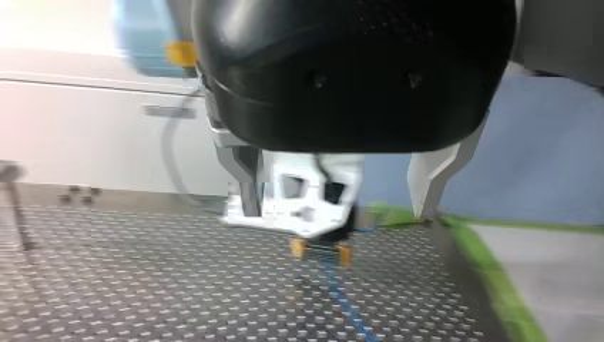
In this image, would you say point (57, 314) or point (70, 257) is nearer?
point (57, 314)

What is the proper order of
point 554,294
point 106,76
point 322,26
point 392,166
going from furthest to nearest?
point 106,76, point 392,166, point 554,294, point 322,26

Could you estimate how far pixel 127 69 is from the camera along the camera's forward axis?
1.023 metres

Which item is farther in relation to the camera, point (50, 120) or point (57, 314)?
point (50, 120)

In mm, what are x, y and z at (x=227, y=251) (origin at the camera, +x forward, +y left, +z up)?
(546, 101, -85)

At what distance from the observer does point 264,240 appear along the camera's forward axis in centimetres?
58.0

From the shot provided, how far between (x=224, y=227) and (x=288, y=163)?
259 millimetres

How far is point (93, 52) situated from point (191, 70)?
2.756 feet

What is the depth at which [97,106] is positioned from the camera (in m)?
1.045

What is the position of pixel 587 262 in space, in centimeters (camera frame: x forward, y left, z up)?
(63.1, -40.8, -11.4)

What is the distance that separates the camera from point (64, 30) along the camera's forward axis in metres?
1.005

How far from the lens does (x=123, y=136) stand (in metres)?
1.080

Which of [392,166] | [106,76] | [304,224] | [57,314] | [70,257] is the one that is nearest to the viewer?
[304,224]

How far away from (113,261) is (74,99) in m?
0.689

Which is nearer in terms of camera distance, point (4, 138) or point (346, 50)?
point (346, 50)

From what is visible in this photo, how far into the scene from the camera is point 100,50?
102.1 cm

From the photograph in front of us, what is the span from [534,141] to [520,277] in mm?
435

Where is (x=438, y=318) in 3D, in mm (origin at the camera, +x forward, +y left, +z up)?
(479, -145, -148)

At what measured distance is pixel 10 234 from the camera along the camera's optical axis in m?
0.528

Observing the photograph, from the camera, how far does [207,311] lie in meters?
0.450

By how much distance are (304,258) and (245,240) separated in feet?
0.350

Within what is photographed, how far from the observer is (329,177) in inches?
14.28

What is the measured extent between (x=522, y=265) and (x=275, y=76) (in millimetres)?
613
